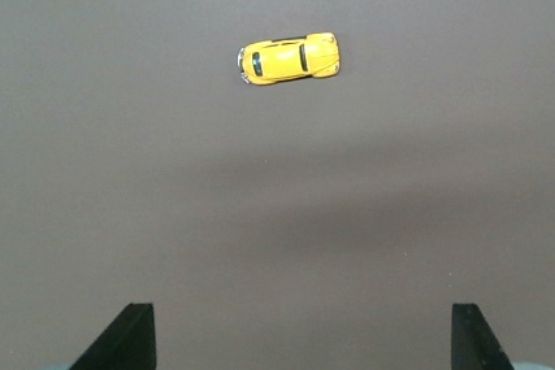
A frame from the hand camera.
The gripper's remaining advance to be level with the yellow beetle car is 15 in.
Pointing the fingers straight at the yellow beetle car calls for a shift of 3 in to the left and 4 in up.
